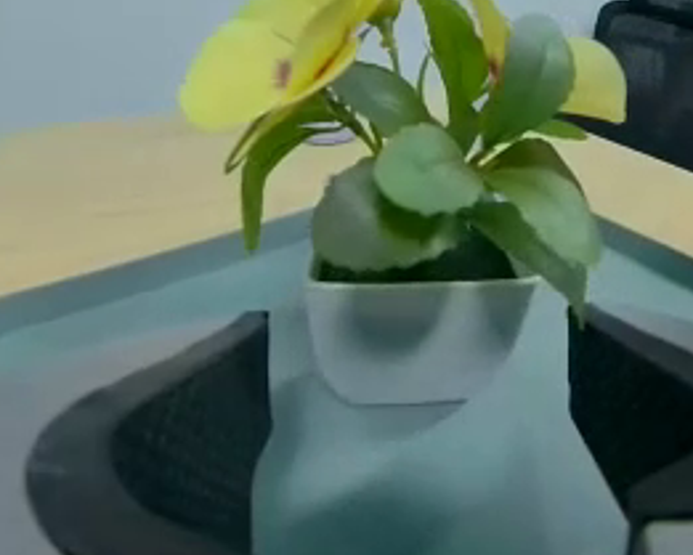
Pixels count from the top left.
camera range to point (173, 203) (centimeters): 28.5
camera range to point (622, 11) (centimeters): 75.8
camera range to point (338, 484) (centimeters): 15.8
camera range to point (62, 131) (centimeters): 38.4
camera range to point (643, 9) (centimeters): 70.7
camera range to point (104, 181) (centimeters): 30.2
